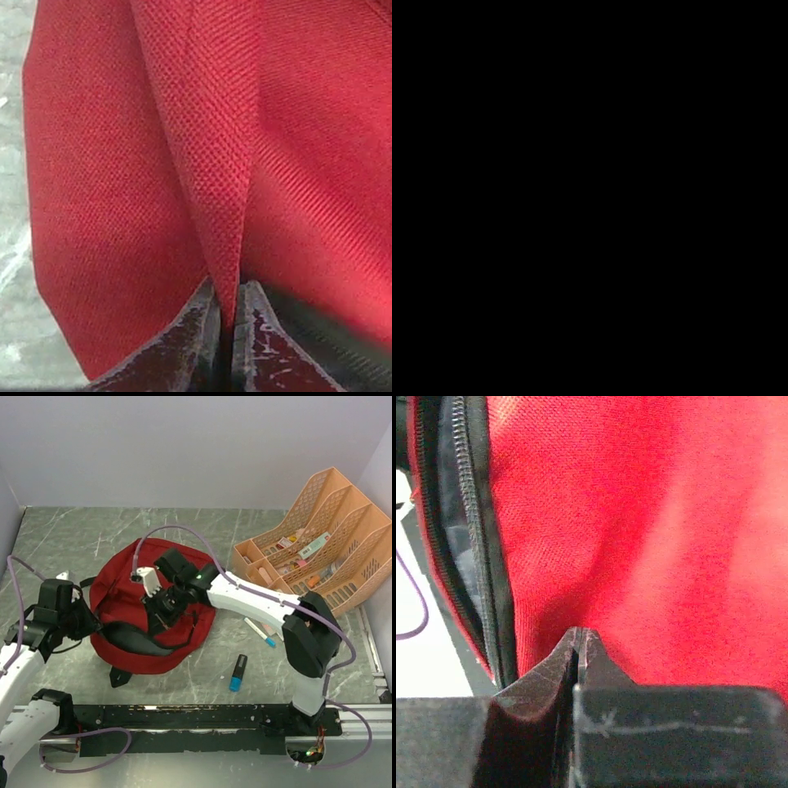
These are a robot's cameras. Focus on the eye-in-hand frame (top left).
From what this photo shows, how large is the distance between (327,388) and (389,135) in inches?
7.25

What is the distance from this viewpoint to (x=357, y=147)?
23.2cm

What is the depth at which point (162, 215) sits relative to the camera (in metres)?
0.154

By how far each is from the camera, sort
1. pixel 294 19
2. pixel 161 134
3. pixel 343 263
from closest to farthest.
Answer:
1. pixel 161 134
2. pixel 343 263
3. pixel 294 19

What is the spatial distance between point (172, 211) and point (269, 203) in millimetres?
42

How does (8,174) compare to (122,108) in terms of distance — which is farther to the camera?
(8,174)

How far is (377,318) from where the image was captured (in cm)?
18.6

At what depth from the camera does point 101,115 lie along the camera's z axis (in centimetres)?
15.6

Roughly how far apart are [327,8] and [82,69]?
109mm

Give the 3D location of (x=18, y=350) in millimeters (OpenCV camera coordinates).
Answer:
(-71, 63, 246)

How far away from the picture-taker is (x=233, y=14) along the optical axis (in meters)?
0.126

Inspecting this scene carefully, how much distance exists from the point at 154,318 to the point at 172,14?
0.081 m

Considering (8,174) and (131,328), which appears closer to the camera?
(131,328)

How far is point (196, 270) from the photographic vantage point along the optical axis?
0.154 metres

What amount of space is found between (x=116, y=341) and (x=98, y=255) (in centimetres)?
2.7

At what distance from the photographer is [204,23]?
12.5cm

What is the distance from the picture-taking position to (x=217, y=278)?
0.427 feet

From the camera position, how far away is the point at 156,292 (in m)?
0.160

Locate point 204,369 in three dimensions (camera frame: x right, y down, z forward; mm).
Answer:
(2, 26, 89)

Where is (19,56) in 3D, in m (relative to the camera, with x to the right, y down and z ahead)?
(-0.063, -0.050, 0.221)

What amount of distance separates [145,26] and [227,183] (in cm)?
3.8

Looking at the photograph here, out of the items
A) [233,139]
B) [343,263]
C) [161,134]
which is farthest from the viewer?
[343,263]

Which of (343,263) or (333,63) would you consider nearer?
(343,263)
